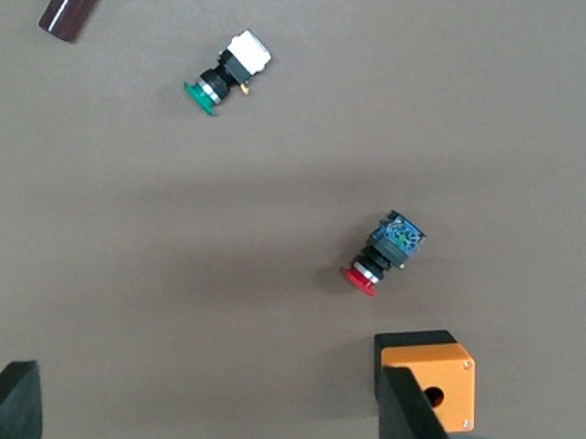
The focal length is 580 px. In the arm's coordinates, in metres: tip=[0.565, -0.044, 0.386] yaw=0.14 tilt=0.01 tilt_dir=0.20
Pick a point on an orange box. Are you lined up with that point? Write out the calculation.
Orange box: at (429, 372)
Spot straight below the gripper: (232, 184)
Gap right in the image ≈ 0.175 m
Gap up in the image ≈ -0.166 m
Image right, in the arm's axes = (cos(yaw), sin(yaw)) = (cos(0.14), sin(0.14)) = (0.990, 0.140)
Image up, in the arm's axes = (-sin(yaw), cos(yaw)) = (-0.140, 0.990)
Move = gap right × image right + gap up × image up = 0.175 × (0.990, 0.140) + (-0.166) × (-0.140, 0.990) = (0.196, -0.140) m
Goal = tip + move = (0.565, -0.044) + (0.196, -0.140) = (0.761, -0.184) m
Distance to move = √(0.196² + (-0.140)²) = 0.241 m
Lined up (within 0.02 m)? 0.241 ≥ 0.02, so no
